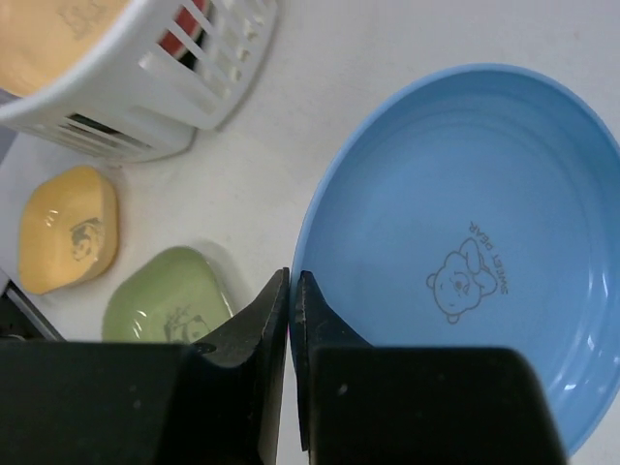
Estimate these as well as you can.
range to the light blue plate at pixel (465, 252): 6.9 inches
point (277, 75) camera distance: 15.9 inches
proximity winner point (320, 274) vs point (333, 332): Point (333, 332)
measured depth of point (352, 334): 3.4 inches
